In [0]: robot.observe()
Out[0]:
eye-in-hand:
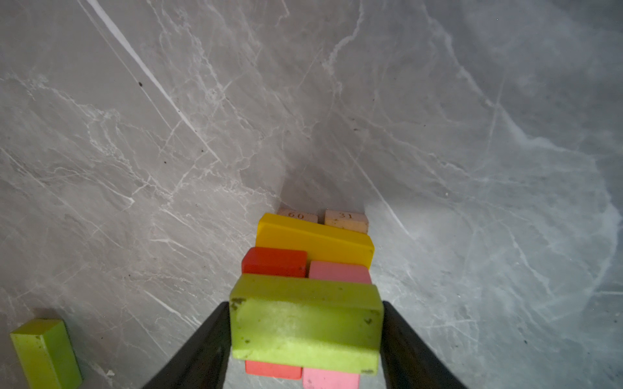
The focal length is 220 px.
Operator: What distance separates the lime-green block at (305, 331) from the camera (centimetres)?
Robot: 8.6
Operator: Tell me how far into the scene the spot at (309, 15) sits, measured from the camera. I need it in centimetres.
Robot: 11.7
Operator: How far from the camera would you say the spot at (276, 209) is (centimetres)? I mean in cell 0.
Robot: 14.1
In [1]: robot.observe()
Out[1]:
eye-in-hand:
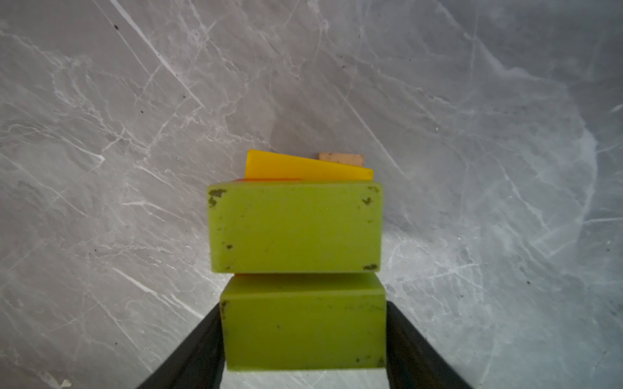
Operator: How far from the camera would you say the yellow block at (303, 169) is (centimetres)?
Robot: 10.3
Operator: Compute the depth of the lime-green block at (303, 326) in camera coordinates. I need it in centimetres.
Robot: 7.9
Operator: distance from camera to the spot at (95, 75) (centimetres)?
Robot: 12.9
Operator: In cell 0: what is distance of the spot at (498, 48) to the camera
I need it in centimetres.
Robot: 11.1
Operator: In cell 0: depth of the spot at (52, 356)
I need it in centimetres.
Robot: 17.2
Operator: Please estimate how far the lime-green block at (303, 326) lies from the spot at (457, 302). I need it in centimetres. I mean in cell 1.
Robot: 11.9
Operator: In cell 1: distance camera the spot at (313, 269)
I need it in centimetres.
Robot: 7.7
